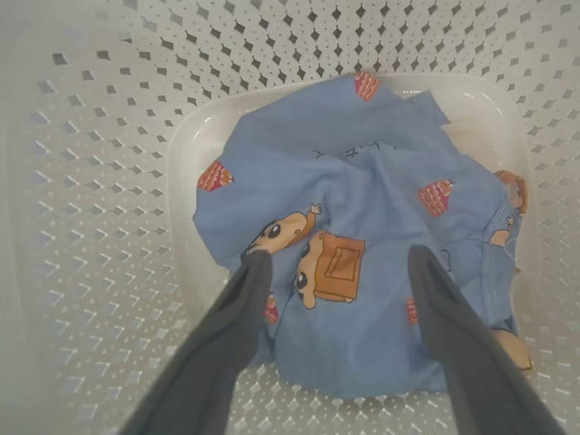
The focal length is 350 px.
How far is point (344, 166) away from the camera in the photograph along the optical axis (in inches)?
7.32

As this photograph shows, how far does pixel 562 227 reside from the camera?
181 mm

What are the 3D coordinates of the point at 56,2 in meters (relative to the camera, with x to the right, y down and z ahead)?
(-0.085, -0.078, 0.133)

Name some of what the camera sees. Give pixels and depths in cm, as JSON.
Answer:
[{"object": "clothes", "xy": [351, 181], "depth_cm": 18.4}]

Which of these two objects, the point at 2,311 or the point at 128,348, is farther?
the point at 128,348

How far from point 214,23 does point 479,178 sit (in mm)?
158

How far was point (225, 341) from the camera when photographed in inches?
3.09

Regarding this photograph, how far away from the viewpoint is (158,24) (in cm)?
16.0

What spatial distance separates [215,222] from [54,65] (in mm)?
108

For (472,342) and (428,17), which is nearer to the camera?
(472,342)

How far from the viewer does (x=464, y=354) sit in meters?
0.07

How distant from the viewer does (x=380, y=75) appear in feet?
0.71

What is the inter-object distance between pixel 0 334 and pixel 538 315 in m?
0.26

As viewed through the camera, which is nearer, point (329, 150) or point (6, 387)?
point (6, 387)

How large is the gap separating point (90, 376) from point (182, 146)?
136mm

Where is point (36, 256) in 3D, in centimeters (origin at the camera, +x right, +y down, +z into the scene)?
(-10.1, 1.5, 15.7)

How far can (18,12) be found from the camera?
128 mm

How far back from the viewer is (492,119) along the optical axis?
0.21m
